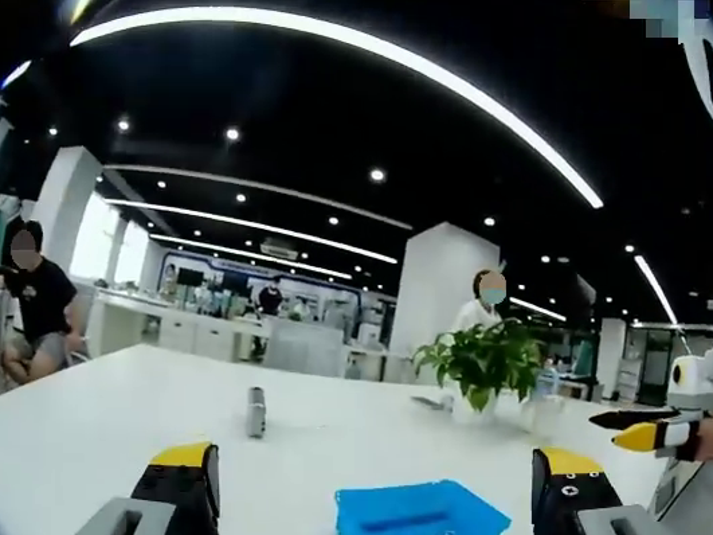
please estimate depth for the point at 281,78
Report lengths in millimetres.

1939 millimetres

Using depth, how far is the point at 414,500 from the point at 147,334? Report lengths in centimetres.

309.7 centimetres

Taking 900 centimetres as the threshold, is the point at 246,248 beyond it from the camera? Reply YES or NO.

NO

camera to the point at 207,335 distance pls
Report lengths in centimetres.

228.3 centimetres

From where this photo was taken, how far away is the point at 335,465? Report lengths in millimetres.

384 millimetres

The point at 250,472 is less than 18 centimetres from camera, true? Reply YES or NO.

NO

